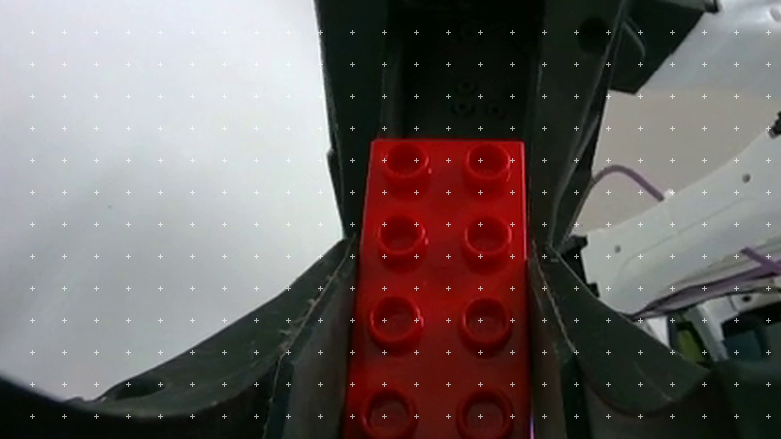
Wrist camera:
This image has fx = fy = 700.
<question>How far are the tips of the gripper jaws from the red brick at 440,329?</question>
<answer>0.029 metres.</answer>
